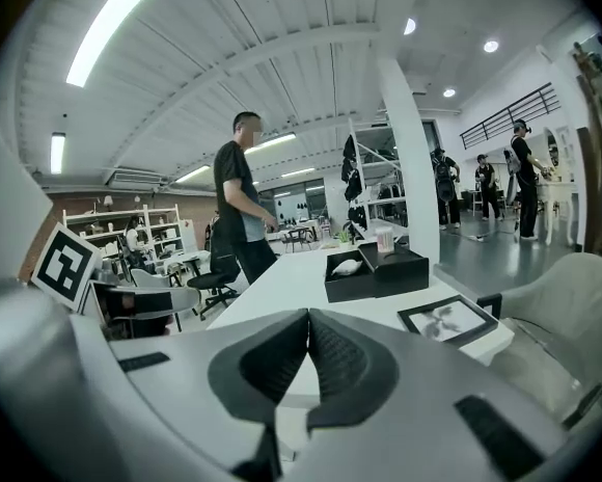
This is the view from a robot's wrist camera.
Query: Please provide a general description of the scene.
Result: The photo shows a wide, distorted view of a large indoor workspace with white tables, chairs and shelving under a white ceiling. A person in a dark shirt stands beyond the nearest table, and several other people stand in the background on the right. The dark jaws of a gripper are visible in the foreground.
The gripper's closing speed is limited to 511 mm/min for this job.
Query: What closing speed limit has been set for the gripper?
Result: 511 mm/min.
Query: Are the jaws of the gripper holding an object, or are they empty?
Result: They are empty.
Query: So how far away from us is the point at pixel (374,275) in this picture? Reply in plain English.
Result: Its depth is about 1.1ft.
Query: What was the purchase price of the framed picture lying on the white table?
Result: The photo cannot show its price.
Query: How far into the scene is the spot at pixel (332,97), counting from the camera? Reply in plain English.
Result: 6.8ft, roughly.
